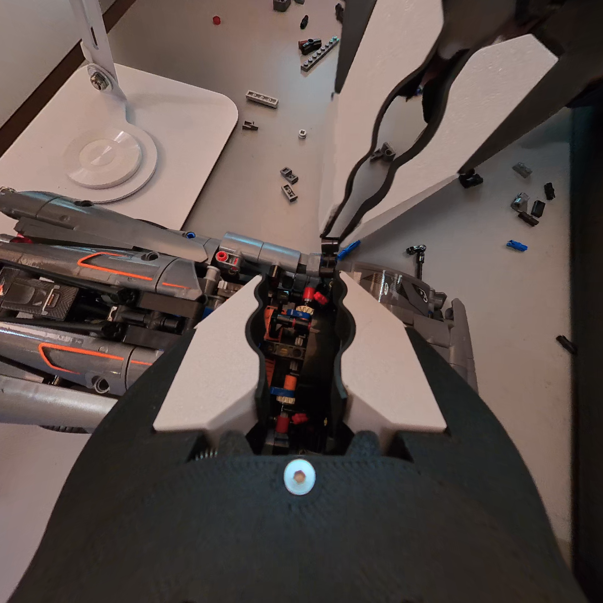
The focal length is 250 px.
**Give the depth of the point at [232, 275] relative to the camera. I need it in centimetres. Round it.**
approx. 15cm

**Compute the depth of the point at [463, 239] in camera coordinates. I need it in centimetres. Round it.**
approx. 22cm

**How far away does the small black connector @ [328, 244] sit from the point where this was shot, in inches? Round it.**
approx. 6in

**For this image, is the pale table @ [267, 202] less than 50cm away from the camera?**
yes

